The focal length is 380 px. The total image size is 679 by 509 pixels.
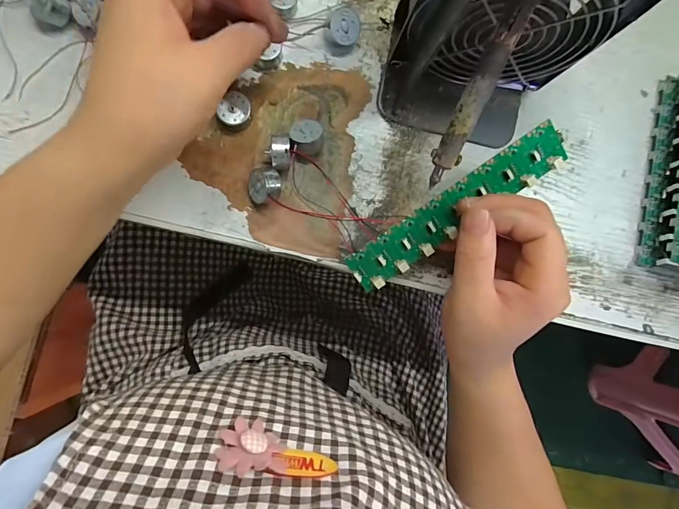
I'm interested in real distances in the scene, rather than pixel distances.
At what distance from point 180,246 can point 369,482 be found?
349 millimetres

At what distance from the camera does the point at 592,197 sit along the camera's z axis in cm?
30.9

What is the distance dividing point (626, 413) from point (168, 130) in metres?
1.185

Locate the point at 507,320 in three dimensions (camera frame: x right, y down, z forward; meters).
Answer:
(0.099, 0.039, 0.226)

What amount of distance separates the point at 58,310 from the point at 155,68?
1.908ft

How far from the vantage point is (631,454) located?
102.0 cm

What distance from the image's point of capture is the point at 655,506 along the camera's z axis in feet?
3.549

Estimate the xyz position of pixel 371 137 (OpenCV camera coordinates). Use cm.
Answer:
(2.4, -8.8, 28.9)

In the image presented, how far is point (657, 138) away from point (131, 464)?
0.428 m

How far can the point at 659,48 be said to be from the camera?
1.044 feet

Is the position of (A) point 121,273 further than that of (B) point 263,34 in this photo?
Yes

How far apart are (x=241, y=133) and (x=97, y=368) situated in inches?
12.54

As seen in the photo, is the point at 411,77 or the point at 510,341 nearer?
the point at 510,341

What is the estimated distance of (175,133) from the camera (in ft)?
0.629

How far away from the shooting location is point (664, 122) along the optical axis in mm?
313

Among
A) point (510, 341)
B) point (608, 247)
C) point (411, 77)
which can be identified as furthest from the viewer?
point (608, 247)

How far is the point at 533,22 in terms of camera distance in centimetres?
22.3

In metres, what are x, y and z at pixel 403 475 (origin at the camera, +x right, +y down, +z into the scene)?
(0.038, 0.131, 0.228)

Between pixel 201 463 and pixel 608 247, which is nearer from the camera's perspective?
pixel 201 463

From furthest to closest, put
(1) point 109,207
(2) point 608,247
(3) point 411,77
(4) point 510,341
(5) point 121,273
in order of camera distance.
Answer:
1. (5) point 121,273
2. (2) point 608,247
3. (3) point 411,77
4. (4) point 510,341
5. (1) point 109,207

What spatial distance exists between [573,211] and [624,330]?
0.105 metres

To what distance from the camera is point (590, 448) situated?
3.610 ft

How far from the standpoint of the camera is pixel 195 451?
198mm
